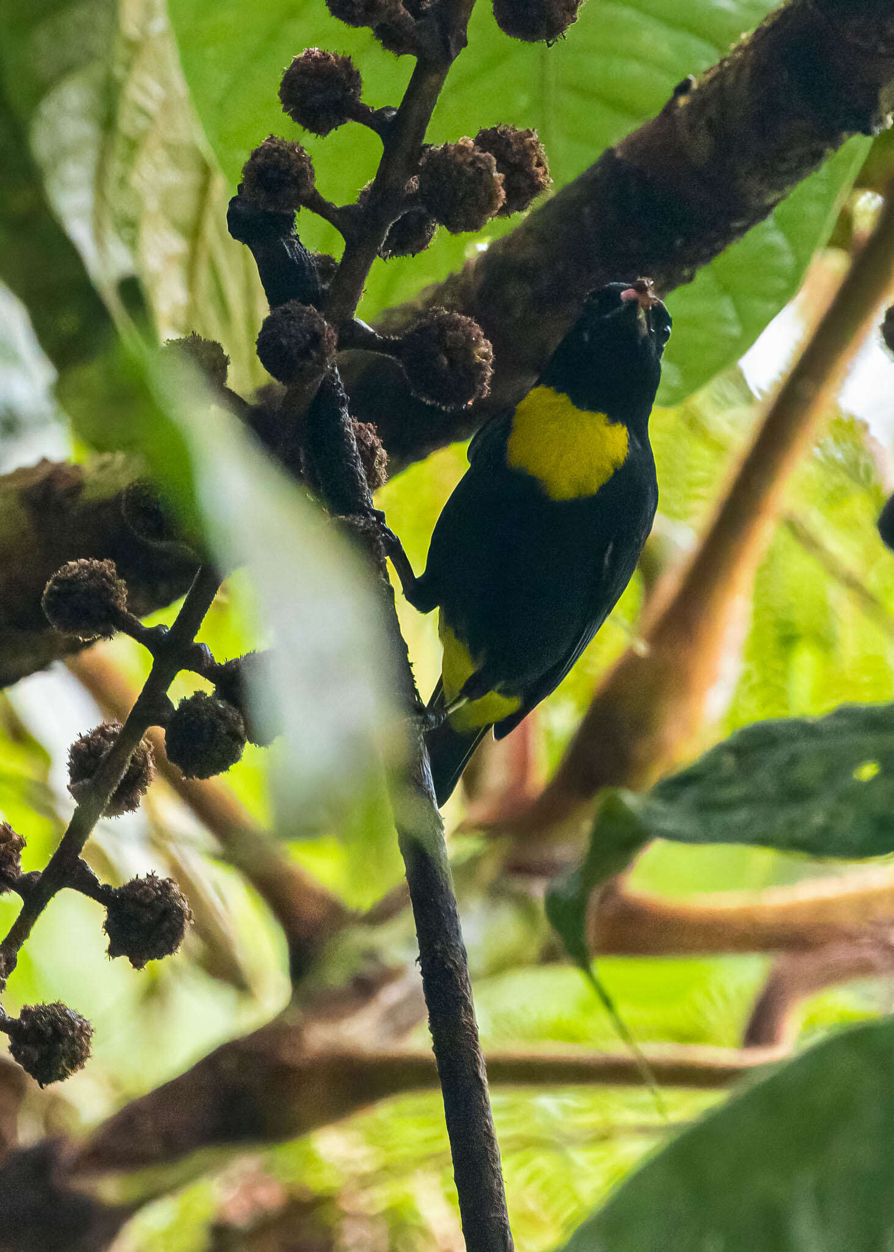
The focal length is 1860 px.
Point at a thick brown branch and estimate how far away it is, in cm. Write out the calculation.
Pixel: (337, 1089)
Endpoints: (87, 1139), (758, 1054)
Span in pixels = √((758 - 87)² + (1139 - 1054)²) = 676 px
Real span ≈ 21.4 cm
Depth = focal length · real span / span in pixels = 1860 · 21.4 / 676 = 58.9 cm
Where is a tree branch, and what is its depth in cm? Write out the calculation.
Pixel: (231, 829)
Endpoints: (80, 654), (326, 942)
Span in pixels = √((326 - 80)² + (942 - 654)²) = 379 px
Real span ≈ 13.1 cm
Depth = focal length · real span / span in pixels = 1860 · 13.1 / 379 = 64.3 cm
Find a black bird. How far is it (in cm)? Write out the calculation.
Pixel: (545, 527)
Endpoints: (440, 801), (643, 279)
Span in pixels = √((643 - 440)² + (801 - 279)²) = 560 px
Real span ≈ 17.0 cm
Depth = focal length · real span / span in pixels = 1860 · 17.0 / 560 = 56.5 cm
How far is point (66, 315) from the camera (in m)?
0.477
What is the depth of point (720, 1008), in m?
0.829
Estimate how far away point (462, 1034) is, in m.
0.337
